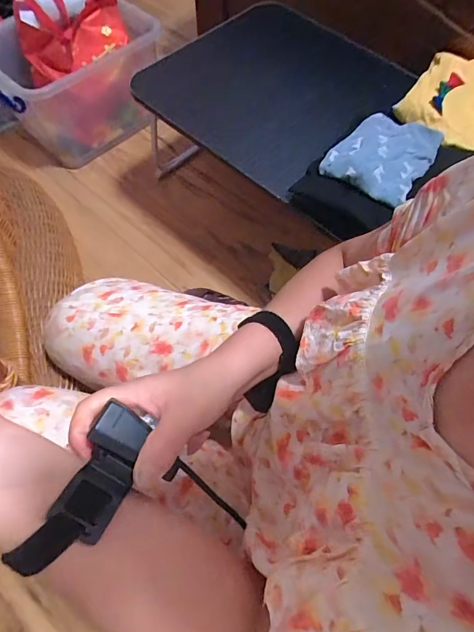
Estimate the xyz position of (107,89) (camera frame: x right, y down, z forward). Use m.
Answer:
(-0.361, -0.631, 1.090)

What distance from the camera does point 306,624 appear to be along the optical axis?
20.8 cm

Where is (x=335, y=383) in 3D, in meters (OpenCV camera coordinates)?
(0.080, 0.055, 0.316)

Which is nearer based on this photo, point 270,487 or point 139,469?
point 139,469

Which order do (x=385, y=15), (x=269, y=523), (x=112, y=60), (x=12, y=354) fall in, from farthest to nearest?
(x=112, y=60) > (x=385, y=15) > (x=12, y=354) > (x=269, y=523)

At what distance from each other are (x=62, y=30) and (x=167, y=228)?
618 millimetres

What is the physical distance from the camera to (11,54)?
1.00m

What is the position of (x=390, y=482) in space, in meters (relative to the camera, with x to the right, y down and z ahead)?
(0.096, 0.104, 0.240)

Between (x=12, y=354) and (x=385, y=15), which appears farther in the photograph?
(x=385, y=15)

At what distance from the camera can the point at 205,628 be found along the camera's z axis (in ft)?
0.80

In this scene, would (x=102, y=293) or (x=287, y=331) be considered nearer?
(x=287, y=331)

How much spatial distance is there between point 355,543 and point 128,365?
0.34m

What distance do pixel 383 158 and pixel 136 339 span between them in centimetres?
49.8

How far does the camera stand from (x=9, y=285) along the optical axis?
52.0cm

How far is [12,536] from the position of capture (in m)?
0.23

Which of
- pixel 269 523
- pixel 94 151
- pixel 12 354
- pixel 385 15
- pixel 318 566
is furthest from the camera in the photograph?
pixel 94 151

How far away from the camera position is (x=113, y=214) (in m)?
1.08

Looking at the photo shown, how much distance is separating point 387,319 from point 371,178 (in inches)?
16.32

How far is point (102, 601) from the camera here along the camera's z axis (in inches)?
9.42

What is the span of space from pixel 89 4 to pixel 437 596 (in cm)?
145.0

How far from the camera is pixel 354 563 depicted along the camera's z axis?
0.703ft

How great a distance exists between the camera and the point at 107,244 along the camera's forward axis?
108.0 cm

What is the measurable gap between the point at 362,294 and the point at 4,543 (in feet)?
1.01
